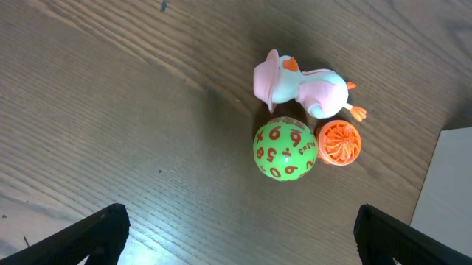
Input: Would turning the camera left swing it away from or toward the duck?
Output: Away from.
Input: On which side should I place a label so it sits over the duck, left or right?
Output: Right.
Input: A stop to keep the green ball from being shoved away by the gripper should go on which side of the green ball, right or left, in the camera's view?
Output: Right.
